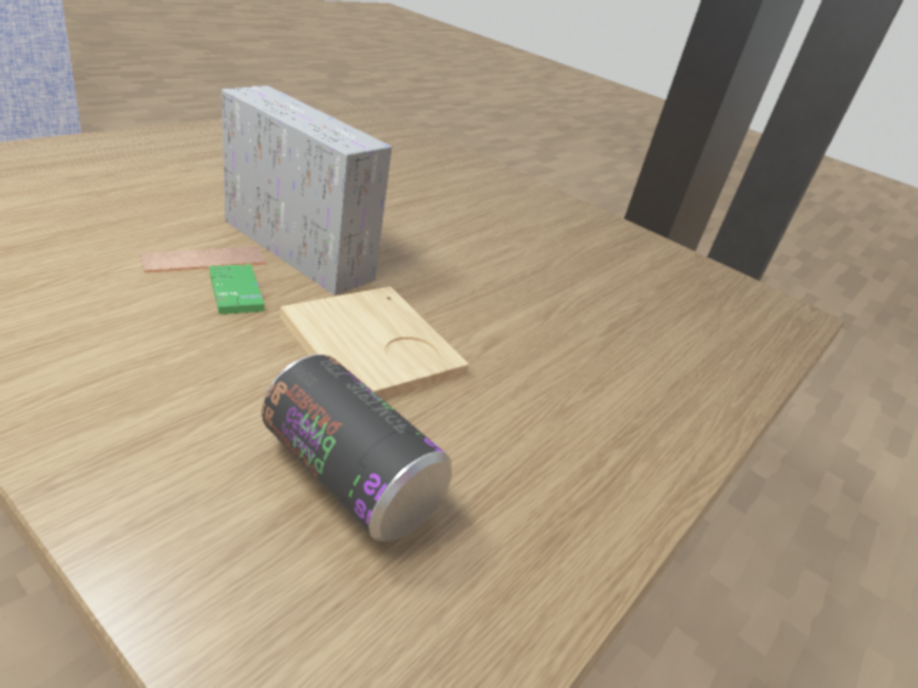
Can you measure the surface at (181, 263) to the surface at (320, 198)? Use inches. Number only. 6.0
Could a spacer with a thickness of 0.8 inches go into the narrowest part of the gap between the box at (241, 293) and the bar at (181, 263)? no
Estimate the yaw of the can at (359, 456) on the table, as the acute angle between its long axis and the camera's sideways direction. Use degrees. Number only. 45
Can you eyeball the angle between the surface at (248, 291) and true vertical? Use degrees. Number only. 90
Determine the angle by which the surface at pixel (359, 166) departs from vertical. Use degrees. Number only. 0
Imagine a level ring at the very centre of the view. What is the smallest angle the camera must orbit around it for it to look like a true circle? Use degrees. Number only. 56
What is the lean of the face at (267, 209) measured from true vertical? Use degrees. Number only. 0
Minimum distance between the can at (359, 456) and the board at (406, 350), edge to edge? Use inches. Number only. 0.6
